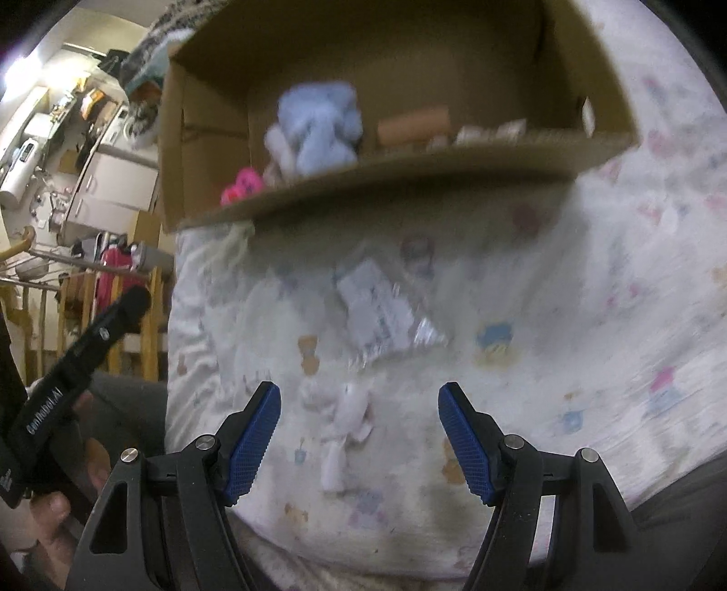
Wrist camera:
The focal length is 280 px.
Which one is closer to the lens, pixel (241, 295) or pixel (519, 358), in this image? Pixel (519, 358)
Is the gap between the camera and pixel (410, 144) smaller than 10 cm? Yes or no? No
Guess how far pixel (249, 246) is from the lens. About 23.1 cm
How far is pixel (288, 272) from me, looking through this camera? About 21.2 cm
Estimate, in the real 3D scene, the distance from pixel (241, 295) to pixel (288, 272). About 5.8 cm
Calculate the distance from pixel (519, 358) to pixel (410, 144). About 15.2 cm
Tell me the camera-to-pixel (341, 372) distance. About 18.0 cm
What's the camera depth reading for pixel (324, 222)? About 19.7 cm
